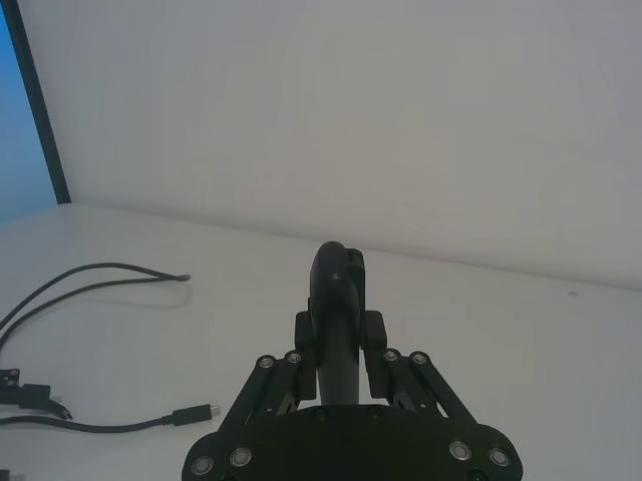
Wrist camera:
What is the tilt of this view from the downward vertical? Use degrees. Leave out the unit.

65

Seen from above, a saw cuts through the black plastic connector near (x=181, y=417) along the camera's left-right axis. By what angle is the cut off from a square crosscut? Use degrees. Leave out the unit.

74

